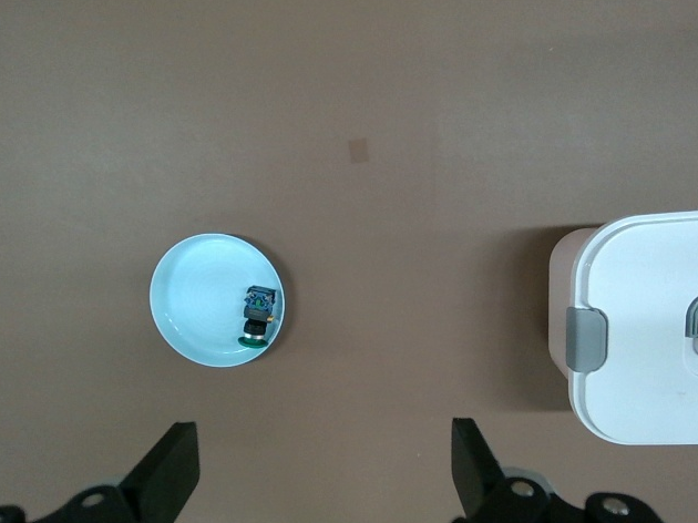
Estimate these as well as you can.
**What's the straight distance from the surface at 417,434 over to the surface at 245,369?**
261 mm

**At which pixel can you see a grey clip, and how far away, in millimetres?**
584,339, 414 mm

**Please tell me the depth of the surface at 534,127 as seen from the camera.**
535 mm

